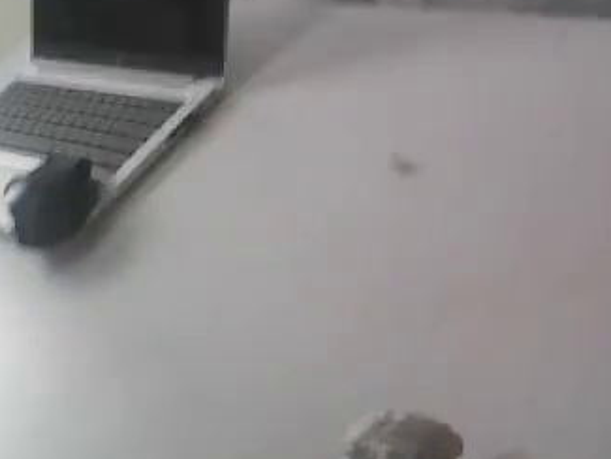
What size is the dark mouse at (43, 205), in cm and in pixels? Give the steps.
Physical size ~ 6.7 cm
Opposite edges: (14, 220), (93, 181)
Apparent size = sqrt((93 - 14)**2 + (220 - 181)**2) = 88 px
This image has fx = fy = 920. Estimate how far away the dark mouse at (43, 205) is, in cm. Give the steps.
Distance from the camera = focal length * physical size / apparent size = 920 * 6.7 / 88 = 70.0 cm
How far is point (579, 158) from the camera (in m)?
0.62
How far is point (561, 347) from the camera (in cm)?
51.7
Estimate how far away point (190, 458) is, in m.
0.53
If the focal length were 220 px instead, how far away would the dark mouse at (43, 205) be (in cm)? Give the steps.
Distance from the camera = focal length * physical size / apparent size = 220 * 6.7 / 88 = 16.8 cm
